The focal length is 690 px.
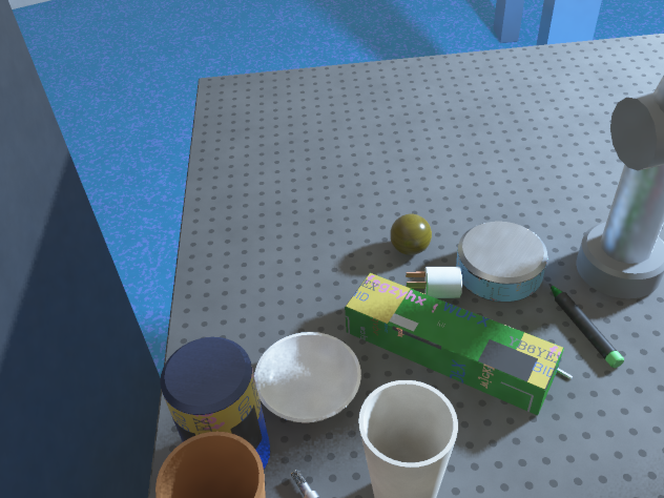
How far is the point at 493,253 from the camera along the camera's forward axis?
26.41 inches

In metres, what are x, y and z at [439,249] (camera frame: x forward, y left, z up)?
(0.727, -0.113, -0.001)

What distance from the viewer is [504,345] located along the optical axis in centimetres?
58.9

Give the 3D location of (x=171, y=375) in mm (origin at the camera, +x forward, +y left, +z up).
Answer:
(483, 114, -90)

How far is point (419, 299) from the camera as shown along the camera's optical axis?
24.76 inches

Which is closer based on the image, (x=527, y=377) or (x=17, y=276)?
(x=527, y=377)

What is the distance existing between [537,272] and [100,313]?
0.789 metres

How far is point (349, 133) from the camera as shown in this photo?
88.1cm

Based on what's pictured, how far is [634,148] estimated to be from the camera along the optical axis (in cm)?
56.7

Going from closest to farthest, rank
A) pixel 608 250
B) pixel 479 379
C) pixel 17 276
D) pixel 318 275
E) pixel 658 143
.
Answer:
1. pixel 658 143
2. pixel 479 379
3. pixel 608 250
4. pixel 318 275
5. pixel 17 276

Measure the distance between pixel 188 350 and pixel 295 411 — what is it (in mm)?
137

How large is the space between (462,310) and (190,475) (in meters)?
0.278

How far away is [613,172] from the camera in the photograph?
79.9 centimetres

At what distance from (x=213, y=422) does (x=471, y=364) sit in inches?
9.04

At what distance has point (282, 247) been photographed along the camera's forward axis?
2.434ft

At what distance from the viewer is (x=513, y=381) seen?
0.571 m

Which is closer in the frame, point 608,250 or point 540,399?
point 540,399
